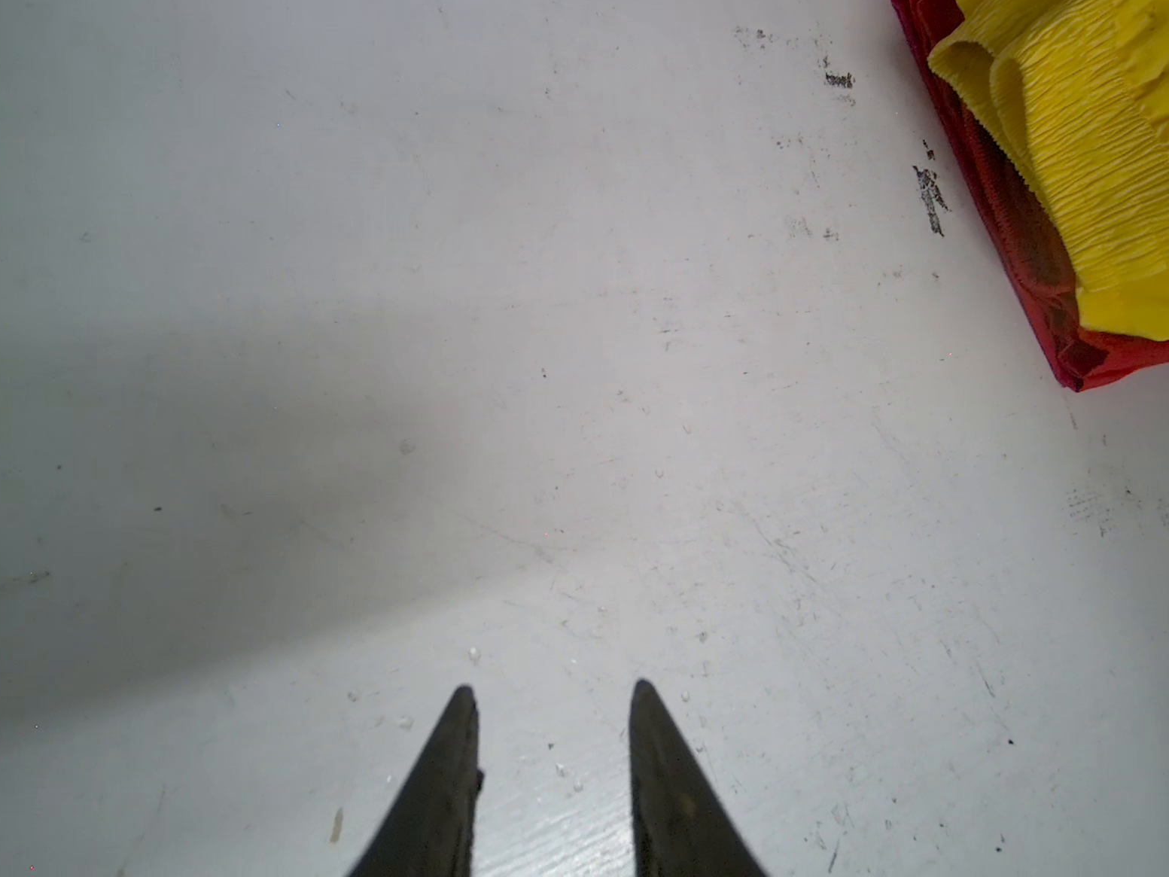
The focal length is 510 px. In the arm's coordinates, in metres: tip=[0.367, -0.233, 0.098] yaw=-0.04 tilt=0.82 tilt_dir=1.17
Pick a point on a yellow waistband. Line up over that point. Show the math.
Yellow waistband: pixel (1146, 153)
Where the gripper would land: (458, 649)
Offset right in the image ~ 0.338 m
Offset up in the image ~ 0.218 m
Image right, in the arm's axes = (cos(yaw), sin(yaw)) = (cos(-0.04), sin(-0.04)) = (0.999, -0.040)
Image up, in the arm's axes = (-sin(yaw), cos(yaw)) = (0.040, 0.999)
Move = offset right * image right + offset up * image up = 0.338 * (0.999, -0.040) + 0.218 * (0.040, 0.999) = (0.346, 0.204) m
New position = tip + move = (0.367, -0.233) + (0.346, 0.204) = (0.713, -0.029) m
Distance to move = sqrt(0.346**2 + 0.204**2) = 0.402 m
Lined up before moving (within 0.02 m)? 0.402 >= 0.02, so no
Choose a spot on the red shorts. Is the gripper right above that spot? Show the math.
Red shorts: pixel (1005, 208)
Where the gripper would land: (458, 649)
Offset right in the image ~ 0.342 m
Offset up in the image ~ 0.234 m
Image right, in the arm's axes = (cos(yaw), sin(yaw)) = (cos(-0.04), sin(-0.04)) = (0.999, -0.040)
Image up, in the arm's axes = (-sin(yaw), cos(yaw)) = (0.040, 0.999)
Move = offset right * image right + offset up * image up = 0.342 * (0.999, -0.040) + 0.234 * (0.040, 0.999) = (0.351, 0.220) m
New position = tip + move = (0.367, -0.233) + (0.351, 0.220) = (0.718, -0.013) m
Distance to move = sqrt(0.351**2 + 0.220**2) = 0.414 m
Lined up (within 0.02 m)? 0.414 >= 0.02, so no
